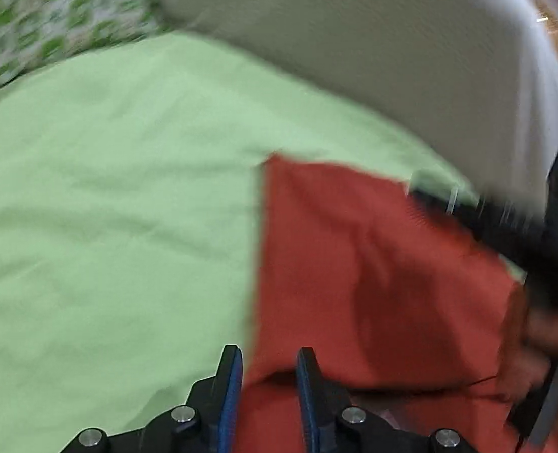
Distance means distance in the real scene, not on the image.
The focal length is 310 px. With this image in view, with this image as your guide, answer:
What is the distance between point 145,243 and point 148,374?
0.087 metres

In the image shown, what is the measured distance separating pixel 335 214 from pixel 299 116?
0.172m

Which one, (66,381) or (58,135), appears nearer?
(66,381)

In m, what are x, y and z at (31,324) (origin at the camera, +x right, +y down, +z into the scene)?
(-0.140, 0.049, 0.128)

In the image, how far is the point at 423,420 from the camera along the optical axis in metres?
0.191

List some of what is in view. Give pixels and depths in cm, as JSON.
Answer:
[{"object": "big pale striped cushion", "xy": [377, 52], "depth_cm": 40.3}, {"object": "red-orange cloth", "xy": [356, 279], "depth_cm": 24.7}]

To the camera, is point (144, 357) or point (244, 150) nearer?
point (144, 357)

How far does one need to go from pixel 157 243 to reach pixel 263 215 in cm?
9.2

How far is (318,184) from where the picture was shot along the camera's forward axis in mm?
297

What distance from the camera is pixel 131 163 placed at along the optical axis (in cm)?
23.2

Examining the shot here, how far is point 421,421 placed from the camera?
19.0 centimetres

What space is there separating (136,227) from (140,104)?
160 millimetres

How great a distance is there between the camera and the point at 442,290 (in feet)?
0.924

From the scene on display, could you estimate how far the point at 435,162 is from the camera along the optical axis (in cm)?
43.5

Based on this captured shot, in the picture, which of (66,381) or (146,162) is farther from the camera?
(146,162)

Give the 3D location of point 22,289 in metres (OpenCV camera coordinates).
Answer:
(-0.152, 0.031, 0.136)

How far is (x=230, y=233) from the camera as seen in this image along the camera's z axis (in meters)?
0.230

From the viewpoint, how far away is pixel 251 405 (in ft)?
0.508
